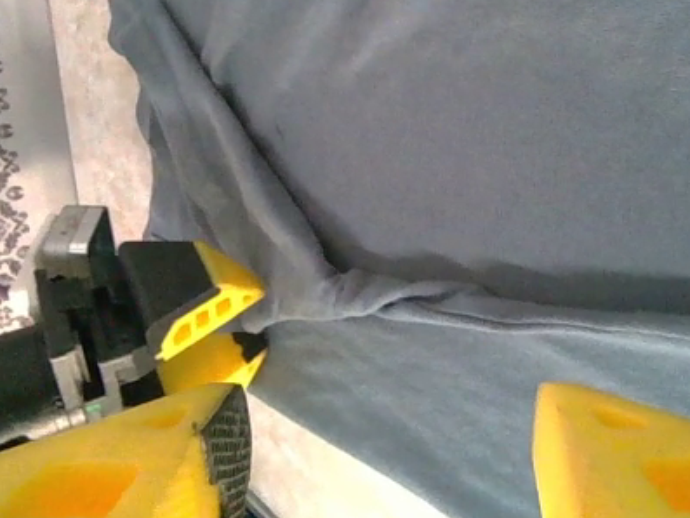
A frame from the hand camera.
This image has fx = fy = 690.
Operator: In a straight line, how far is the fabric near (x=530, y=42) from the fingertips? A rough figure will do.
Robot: The separation between the fingertips and the fabric near (x=530, y=42) measures 0.14 m.
